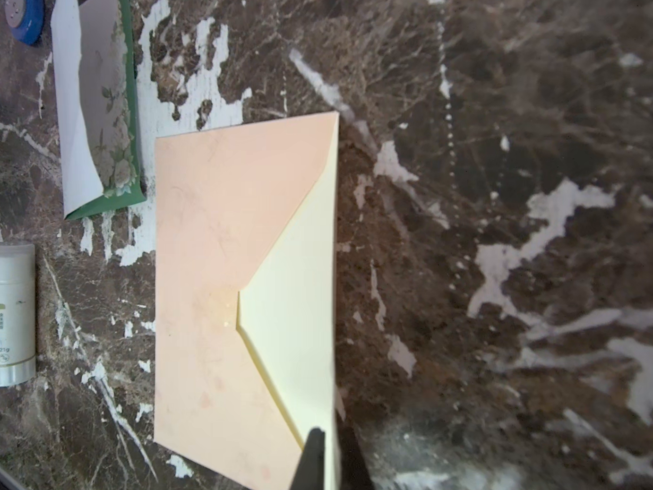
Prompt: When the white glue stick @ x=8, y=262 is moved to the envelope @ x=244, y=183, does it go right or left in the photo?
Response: right

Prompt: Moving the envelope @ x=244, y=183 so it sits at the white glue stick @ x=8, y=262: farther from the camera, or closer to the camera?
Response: farther

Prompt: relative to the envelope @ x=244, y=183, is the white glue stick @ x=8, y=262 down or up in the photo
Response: down

